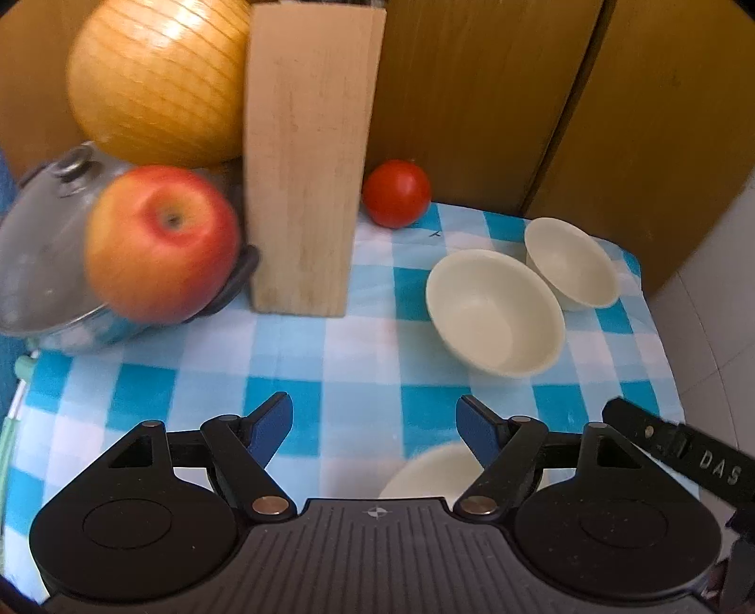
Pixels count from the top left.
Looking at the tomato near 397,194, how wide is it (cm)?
~7.1 cm
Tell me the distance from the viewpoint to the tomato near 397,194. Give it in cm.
~30.7 cm
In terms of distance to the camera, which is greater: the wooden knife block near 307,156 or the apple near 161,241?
The wooden knife block
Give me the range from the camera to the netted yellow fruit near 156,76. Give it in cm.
~12.8 cm
